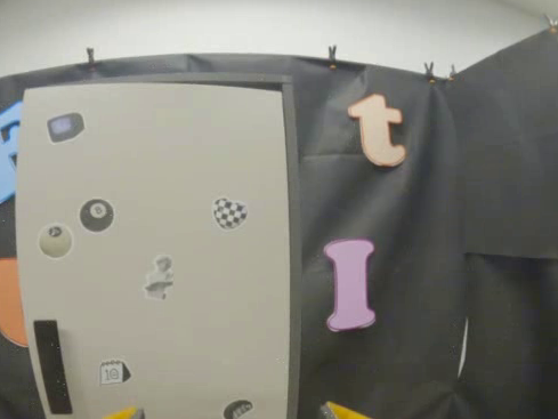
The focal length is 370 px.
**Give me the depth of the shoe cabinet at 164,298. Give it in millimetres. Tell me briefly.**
Around 442 mm.

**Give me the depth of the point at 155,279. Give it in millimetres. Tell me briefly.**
Around 440 mm.

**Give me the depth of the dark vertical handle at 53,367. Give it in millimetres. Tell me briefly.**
Around 370 mm.

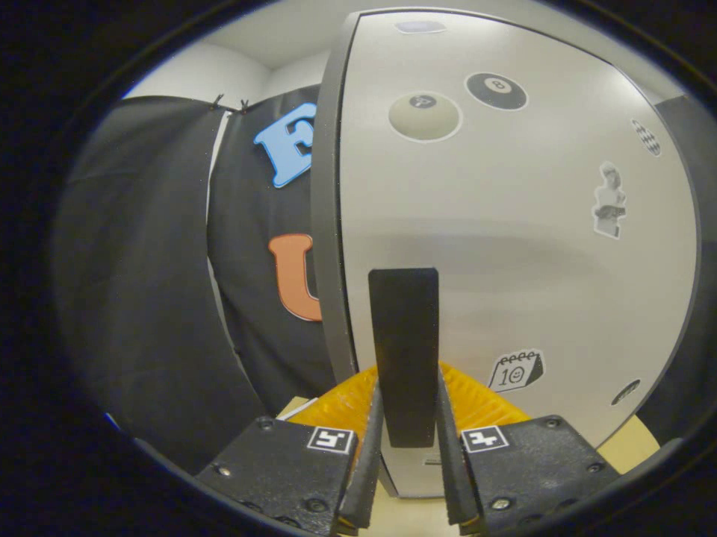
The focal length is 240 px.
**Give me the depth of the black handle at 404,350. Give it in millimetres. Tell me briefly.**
Around 112 mm.

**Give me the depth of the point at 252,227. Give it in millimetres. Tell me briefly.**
Around 792 mm.

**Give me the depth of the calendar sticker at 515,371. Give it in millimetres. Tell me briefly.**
Around 127 mm.

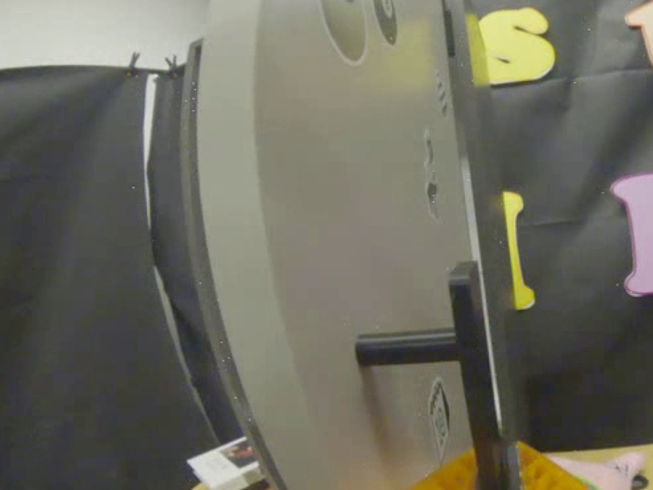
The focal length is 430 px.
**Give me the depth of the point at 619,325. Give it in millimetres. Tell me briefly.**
Around 753 mm.

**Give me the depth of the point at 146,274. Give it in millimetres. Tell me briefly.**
Around 1204 mm.

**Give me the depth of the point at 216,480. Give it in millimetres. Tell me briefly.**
Around 738 mm.

